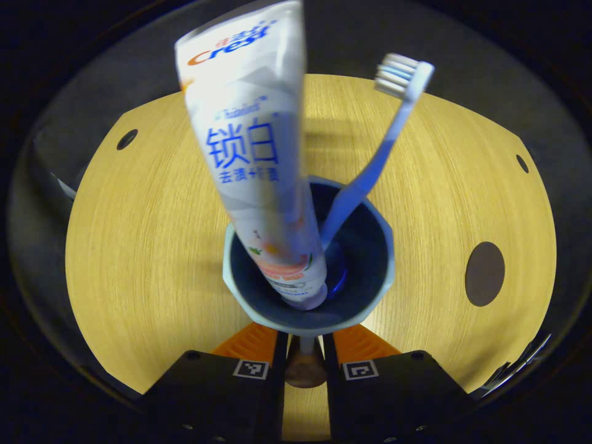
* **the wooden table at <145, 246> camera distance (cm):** 17
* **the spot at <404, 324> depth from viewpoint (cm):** 14
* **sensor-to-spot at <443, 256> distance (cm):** 16
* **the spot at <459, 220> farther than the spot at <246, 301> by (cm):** 9
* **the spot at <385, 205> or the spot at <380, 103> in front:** spot at <385, 205>
